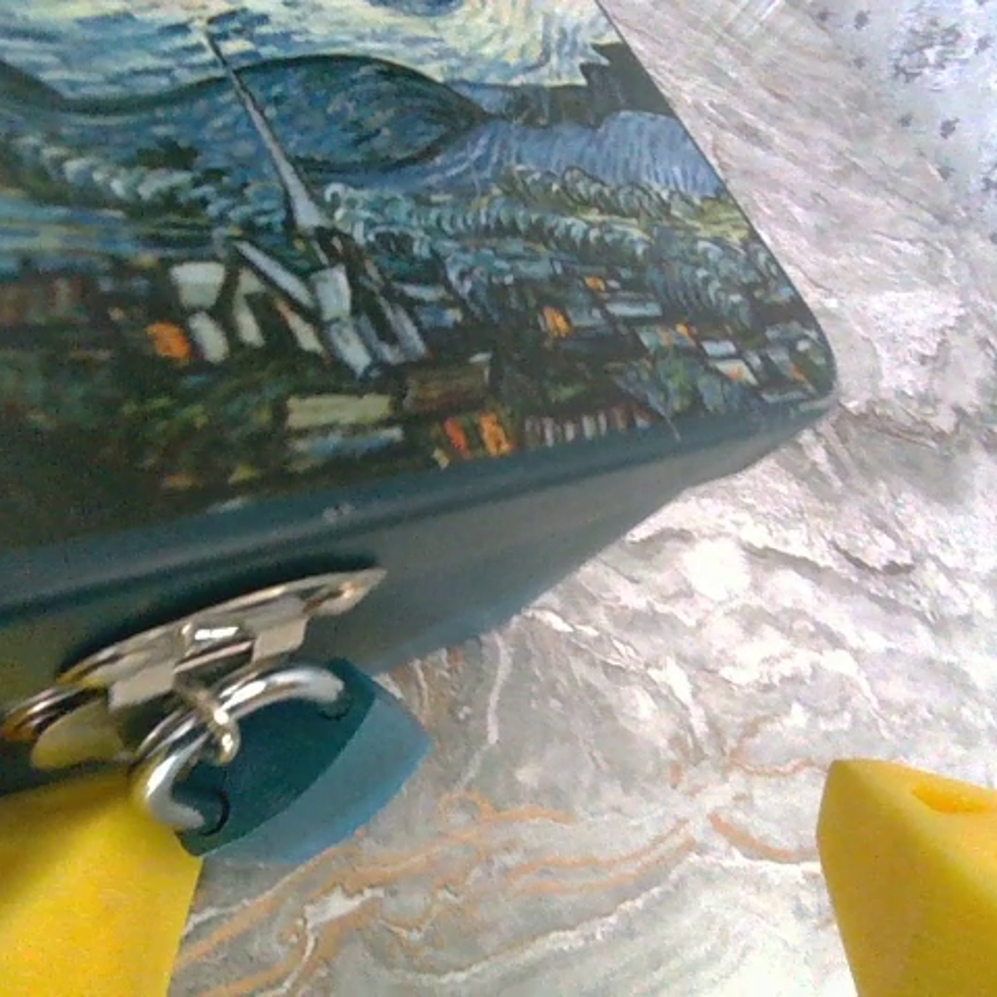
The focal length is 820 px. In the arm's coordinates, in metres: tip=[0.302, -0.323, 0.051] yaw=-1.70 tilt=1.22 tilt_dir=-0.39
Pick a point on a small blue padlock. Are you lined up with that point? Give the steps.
Small blue padlock: at (285, 761)
Spot straight below the gripper: (363, 864)
Gap right in the picture ≈ -0.025 m
Gap up in the picture ≈ 0.001 m
Picture right, in the arm's axes = (cos(yaw), sin(yaw)) = (cos(-1.70), sin(-1.70)) = (-0.129, -0.992)
Picture up, in the arm's axes = (-sin(yaw), cos(yaw)) = (0.992, -0.129)
Move = gap right × picture right + gap up × picture up = -0.025 × (-0.129, -0.992) + 0.001 × (0.992, -0.129) = (0.004, 0.025) m
Goal = tip + move = (0.302, -0.323) + (0.004, 0.025) = (0.306, -0.298) m
Distance to move = √(0.004² + 0.025²) = 0.025 m
Lined up (within 0.02 m)? 0.025 ≥ 0.02, so no
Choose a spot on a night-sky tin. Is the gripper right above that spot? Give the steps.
Night-sky tin: at (302, 312)
Spot straight below the gripper: (363, 864)
Gap right in the picture ≈ -0.043 m
Gap up in the picture ≈ 0.022 m
Picture right, in the arm's axes = (cos(yaw), sin(yaw)) = (cos(-1.70), sin(-1.70)) = (-0.129, -0.992)
Picture up, in the arm's axes = (-sin(yaw), cos(yaw)) = (0.992, -0.129)
Move = gap right × picture right + gap up × picture up = -0.043 × (-0.129, -0.992) + 0.022 × (0.992, -0.129) = (0.027, 0.040) m
Goal = tip + move = (0.302, -0.323) + (0.027, 0.040) = (0.329, -0.283) m
Distance to move = √(0.027² + 0.040²) = 0.048 m
Lined up (within 0.02 m)? 0.048 ≥ 0.02, so no
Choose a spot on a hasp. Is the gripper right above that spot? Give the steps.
Hasp: at (187, 644)
Spot straight below the gripper: (363, 864)
Gap right in the picture ≈ -0.042 m
Gap up in the picture ≈ 0.000 m
Picture right, in the arm's axes = (cos(yaw), sin(yaw)) = (cos(-1.70), sin(-1.70)) = (-0.129, -0.992)
Picture up, in the arm's axes = (-sin(yaw), cos(yaw)) = (0.992, -0.129)
Move = gap right × picture right + gap up × picture up = -0.042 × (-0.129, -0.992) + 0.000 × (0.992, -0.129) = (0.005, 0.042) m
Goal = tip + move = (0.302, -0.323) + (0.005, 0.042) = (0.307, -0.281) m
Distance to move = √(0.005² + 0.042²) = 0.042 m
Lined up (within 0.02 m)? 0.042 ≥ 0.02, so no
